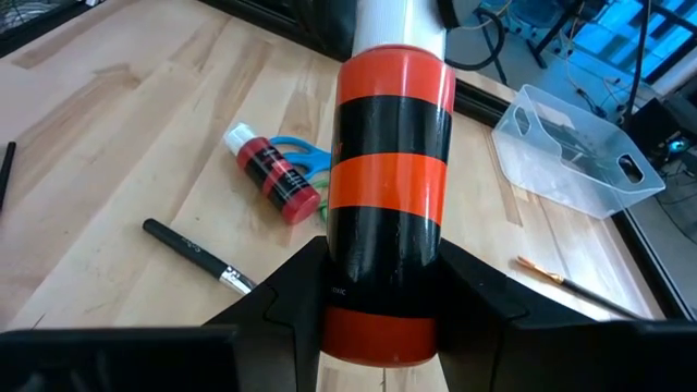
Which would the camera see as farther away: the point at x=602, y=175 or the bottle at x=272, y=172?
The point at x=602, y=175
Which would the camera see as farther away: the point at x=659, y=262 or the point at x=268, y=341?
The point at x=659, y=262
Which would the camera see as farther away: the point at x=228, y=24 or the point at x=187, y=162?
The point at x=228, y=24
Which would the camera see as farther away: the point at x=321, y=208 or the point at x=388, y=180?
The point at x=321, y=208
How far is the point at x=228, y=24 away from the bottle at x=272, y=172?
~283 millimetres
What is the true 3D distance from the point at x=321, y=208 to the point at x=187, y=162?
~120 millimetres
